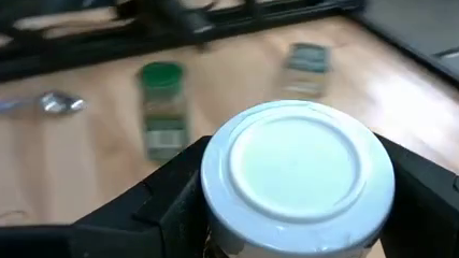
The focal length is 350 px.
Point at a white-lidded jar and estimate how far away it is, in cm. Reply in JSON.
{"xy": [298, 176], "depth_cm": 7.5}
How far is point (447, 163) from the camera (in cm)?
40.2
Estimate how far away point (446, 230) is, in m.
0.068
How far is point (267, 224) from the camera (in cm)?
6.8
